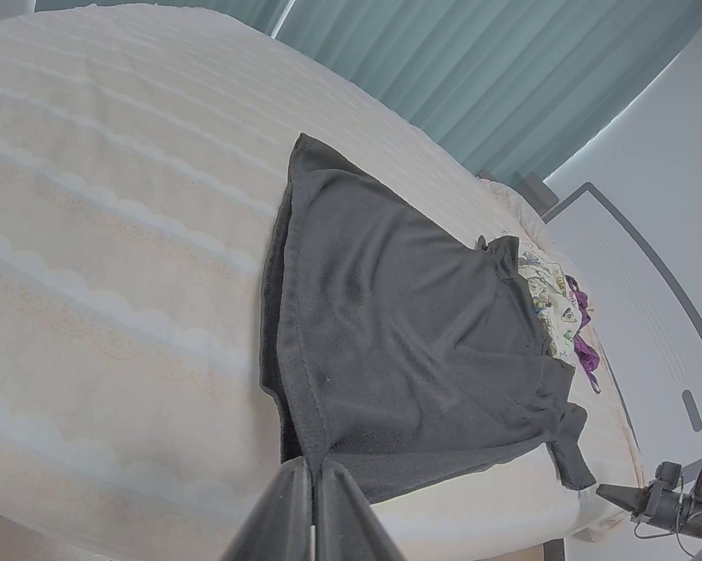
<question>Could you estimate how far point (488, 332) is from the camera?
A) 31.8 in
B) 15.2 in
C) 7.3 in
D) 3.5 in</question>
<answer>B)</answer>
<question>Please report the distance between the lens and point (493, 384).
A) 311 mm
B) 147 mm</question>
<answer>A)</answer>
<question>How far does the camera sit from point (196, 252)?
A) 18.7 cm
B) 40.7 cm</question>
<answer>A)</answer>
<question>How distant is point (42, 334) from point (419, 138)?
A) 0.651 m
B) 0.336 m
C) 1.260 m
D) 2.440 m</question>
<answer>C)</answer>
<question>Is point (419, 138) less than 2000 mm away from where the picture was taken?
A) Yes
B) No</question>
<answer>A)</answer>
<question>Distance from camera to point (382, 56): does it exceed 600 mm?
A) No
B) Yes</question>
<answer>B)</answer>
